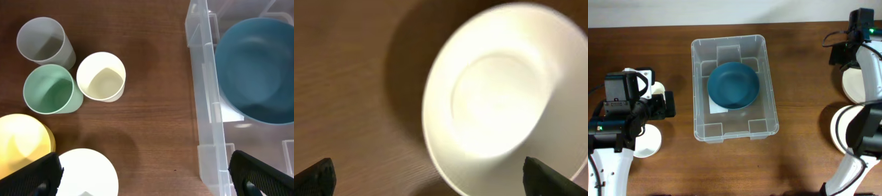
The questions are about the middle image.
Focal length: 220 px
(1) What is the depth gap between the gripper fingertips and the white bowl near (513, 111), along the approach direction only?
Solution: Approximately 15.4 centimeters.
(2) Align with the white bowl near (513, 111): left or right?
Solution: Right.
